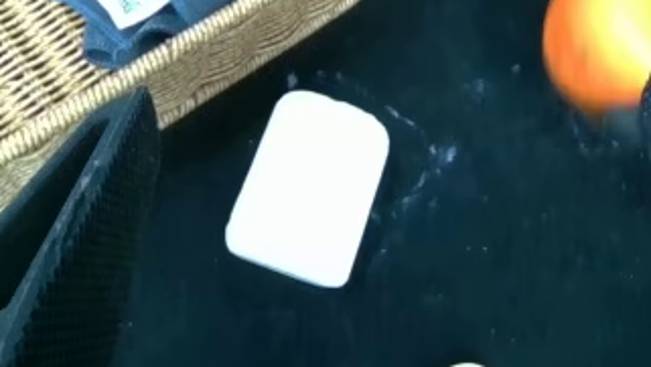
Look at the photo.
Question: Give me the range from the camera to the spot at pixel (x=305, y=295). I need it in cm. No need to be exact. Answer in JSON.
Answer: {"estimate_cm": 31}

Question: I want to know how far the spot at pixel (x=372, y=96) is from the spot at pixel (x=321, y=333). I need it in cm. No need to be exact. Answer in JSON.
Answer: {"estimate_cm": 12}

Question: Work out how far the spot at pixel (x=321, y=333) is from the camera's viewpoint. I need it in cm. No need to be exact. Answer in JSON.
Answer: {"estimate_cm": 31}

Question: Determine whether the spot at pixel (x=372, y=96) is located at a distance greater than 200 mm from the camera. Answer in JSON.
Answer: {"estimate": true}

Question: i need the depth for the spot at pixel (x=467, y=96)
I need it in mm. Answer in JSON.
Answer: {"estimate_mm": 352}

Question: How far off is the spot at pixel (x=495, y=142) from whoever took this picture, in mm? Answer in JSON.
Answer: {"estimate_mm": 345}

